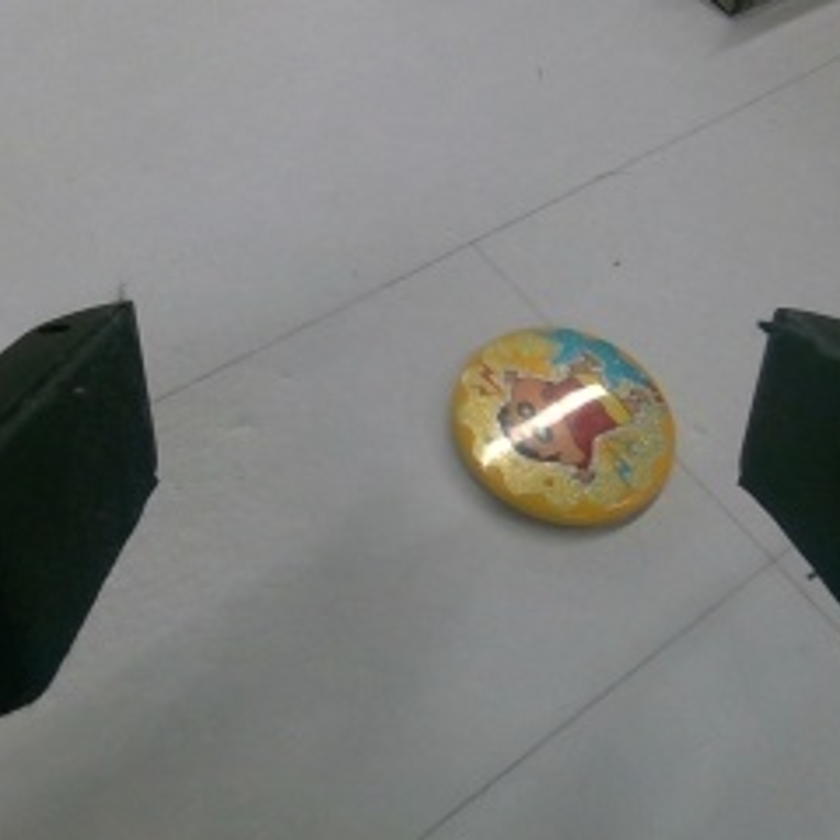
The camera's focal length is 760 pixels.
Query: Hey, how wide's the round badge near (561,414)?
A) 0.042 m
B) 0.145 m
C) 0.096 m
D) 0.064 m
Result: A)
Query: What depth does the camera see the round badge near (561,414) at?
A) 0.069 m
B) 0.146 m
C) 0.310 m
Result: B)
